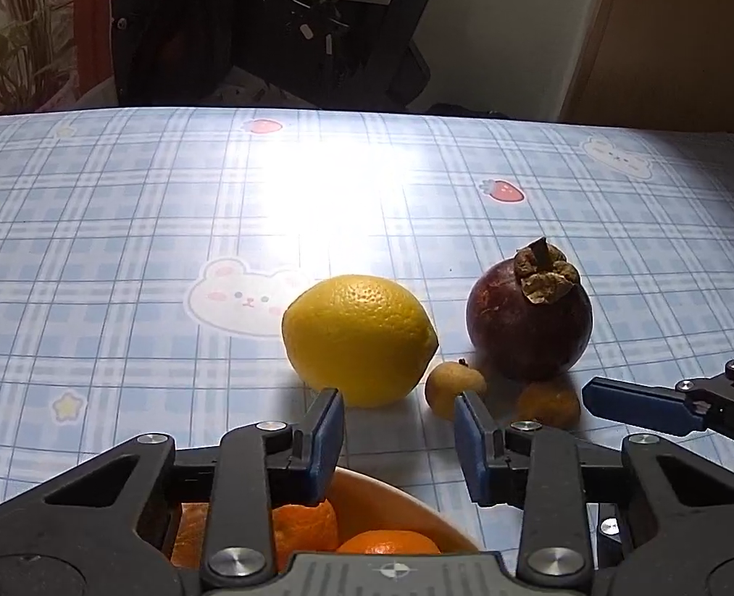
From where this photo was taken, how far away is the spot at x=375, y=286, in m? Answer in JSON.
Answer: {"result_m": 0.212}
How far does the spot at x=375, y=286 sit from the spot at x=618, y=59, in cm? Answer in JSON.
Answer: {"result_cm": 46.0}
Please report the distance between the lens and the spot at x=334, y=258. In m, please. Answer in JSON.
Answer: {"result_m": 0.296}
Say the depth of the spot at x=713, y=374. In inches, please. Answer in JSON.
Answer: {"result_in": 10.4}
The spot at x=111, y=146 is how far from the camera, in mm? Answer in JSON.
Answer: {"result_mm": 348}
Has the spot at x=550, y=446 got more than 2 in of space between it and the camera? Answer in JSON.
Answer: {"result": true}
